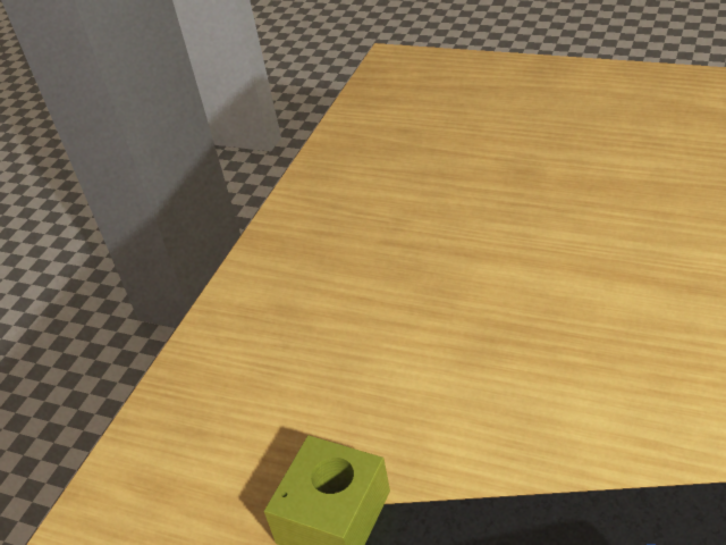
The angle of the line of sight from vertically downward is 48 deg.
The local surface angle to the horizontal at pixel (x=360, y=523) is 90 deg.
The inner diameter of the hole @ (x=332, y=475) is 1.2 inches.
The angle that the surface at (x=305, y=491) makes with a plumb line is 90 deg.
